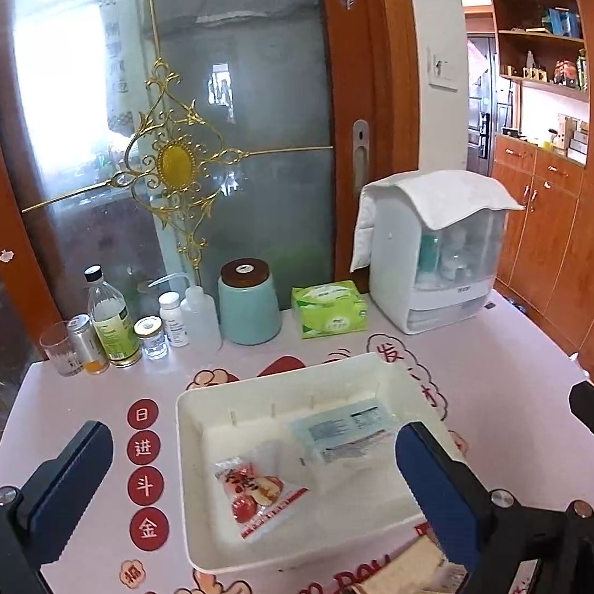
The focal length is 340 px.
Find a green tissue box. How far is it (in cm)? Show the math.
Location: (327, 309)
Opposite edges: (294, 314), (367, 304)
Size in pixels = √((367 - 294)² + (314 - 304)²) = 74 px
Real size ≈ 13.7 cm
Distance from the camera = focal length × real size / size in pixels = 340 × 13.7 / 74 = 62.9 cm
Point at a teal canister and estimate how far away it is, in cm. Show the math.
Location: (247, 295)
Opposite edges: (244, 258), (254, 344)
Size in pixels = √((254 - 244)² + (344 - 258)²) = 87 px
Real size ≈ 15.5 cm
Distance from the camera = focal length × real size / size in pixels = 340 × 15.5 / 87 = 60.6 cm
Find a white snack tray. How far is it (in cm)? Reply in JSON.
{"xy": [223, 421], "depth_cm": 47.4}
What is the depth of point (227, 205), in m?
0.58
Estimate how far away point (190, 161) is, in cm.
51.7
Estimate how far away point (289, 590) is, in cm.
29.0
